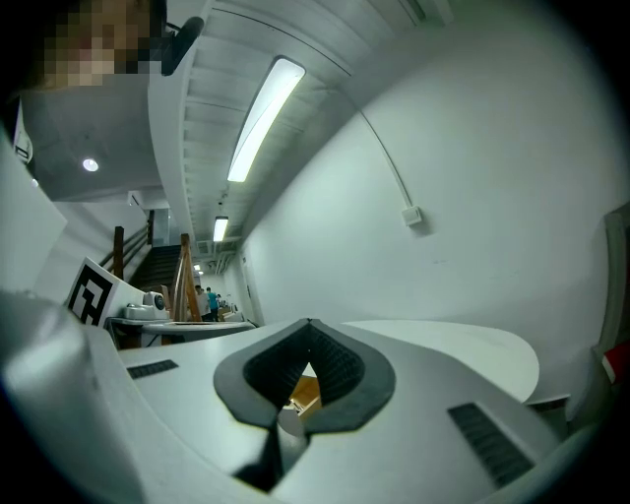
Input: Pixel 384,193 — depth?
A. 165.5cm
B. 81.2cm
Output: B. 81.2cm
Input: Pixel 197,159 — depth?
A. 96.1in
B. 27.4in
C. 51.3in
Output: C. 51.3in
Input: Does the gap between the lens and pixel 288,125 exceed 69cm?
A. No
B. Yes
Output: B. Yes
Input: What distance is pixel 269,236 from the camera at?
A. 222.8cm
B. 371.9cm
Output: A. 222.8cm
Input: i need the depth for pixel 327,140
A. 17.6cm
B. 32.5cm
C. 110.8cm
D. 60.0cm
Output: C. 110.8cm
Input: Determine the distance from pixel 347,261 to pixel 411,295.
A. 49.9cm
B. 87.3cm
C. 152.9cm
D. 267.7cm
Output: A. 49.9cm
